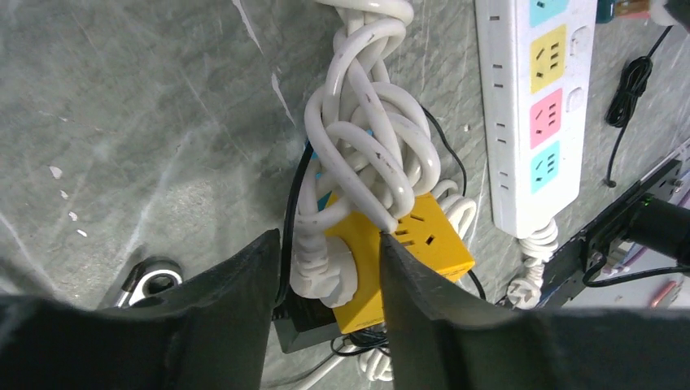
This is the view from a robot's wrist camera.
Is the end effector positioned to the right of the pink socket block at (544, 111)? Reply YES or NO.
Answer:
NO
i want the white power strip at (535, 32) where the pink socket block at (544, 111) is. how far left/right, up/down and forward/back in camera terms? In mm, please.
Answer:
right 25; down 39; forward 34
